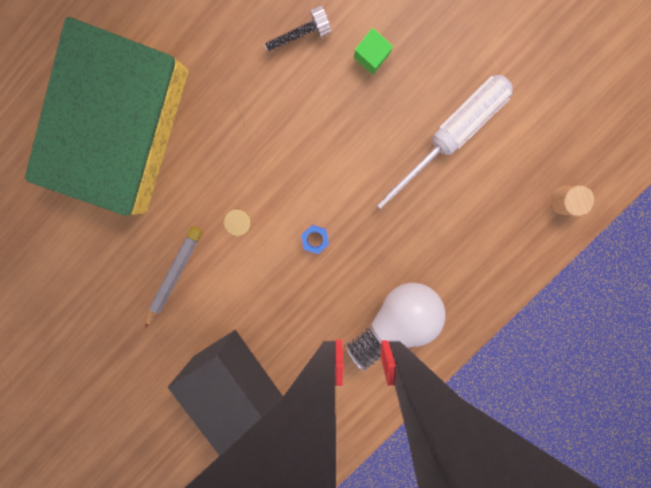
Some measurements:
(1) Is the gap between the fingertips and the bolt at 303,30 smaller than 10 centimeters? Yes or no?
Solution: No
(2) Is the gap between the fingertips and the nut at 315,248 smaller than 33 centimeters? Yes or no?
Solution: Yes
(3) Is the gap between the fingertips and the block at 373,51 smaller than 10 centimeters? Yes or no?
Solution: No
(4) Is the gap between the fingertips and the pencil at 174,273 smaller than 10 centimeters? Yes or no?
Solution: No
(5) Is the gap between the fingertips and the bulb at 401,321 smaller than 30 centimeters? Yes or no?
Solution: Yes
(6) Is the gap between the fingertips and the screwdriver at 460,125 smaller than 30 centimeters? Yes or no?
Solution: Yes
